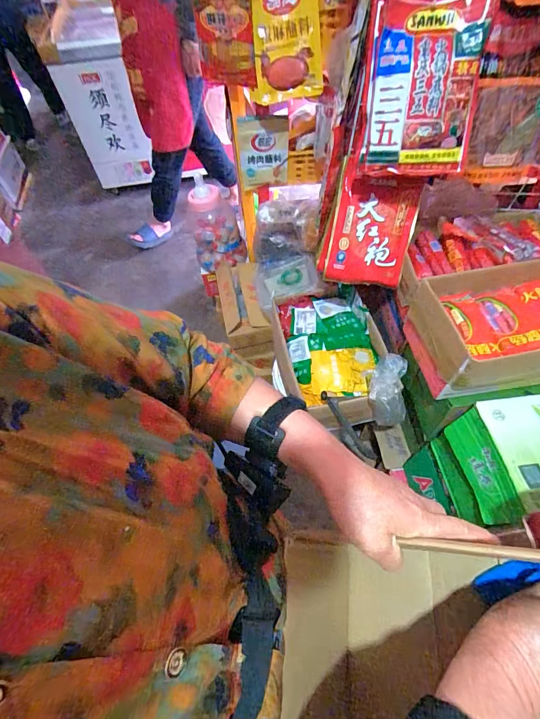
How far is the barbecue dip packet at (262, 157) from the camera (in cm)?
112.1
